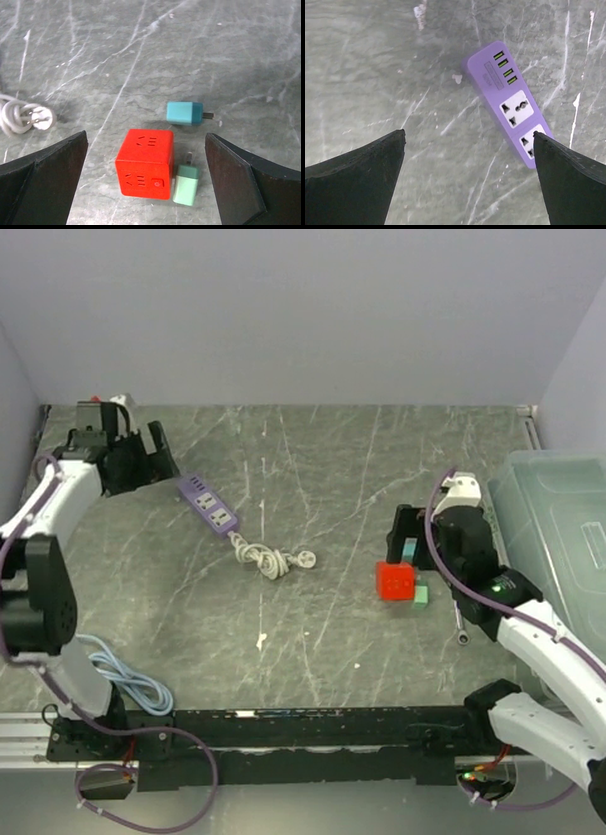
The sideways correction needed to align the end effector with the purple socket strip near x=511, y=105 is 4.4 centimetres right.
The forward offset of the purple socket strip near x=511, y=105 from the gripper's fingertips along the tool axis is 8.1 centimetres.
